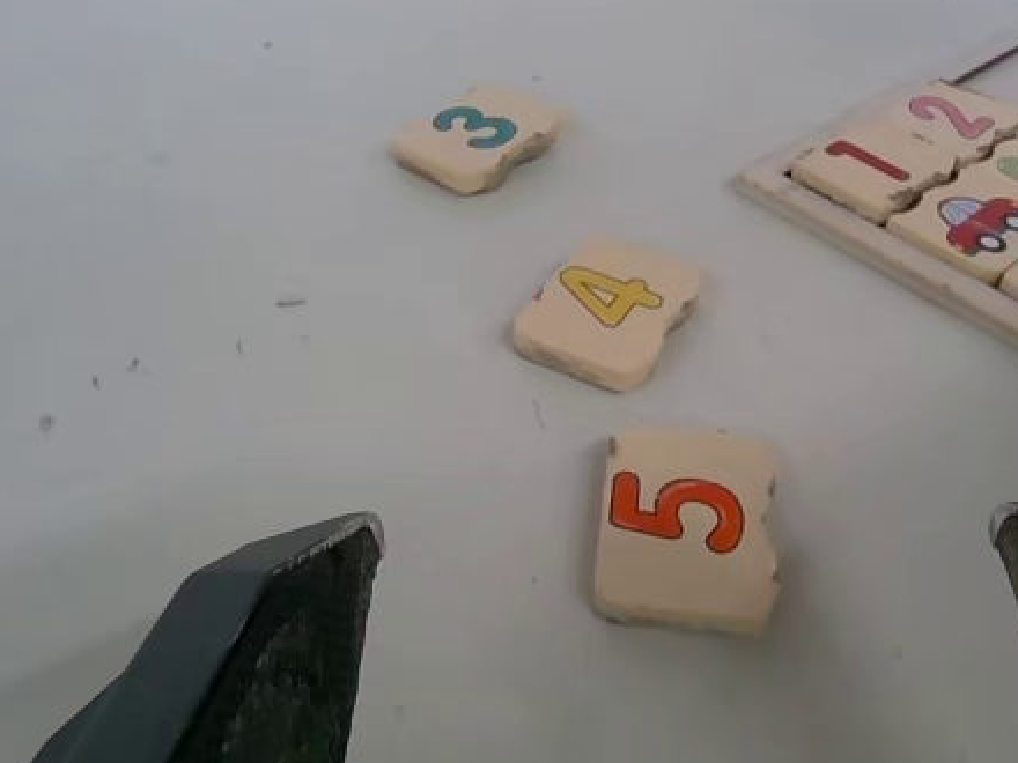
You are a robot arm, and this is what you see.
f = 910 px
### how wide is the tile @ 685,556, more than 0.037 m?
A) No
B) Yes
A) No

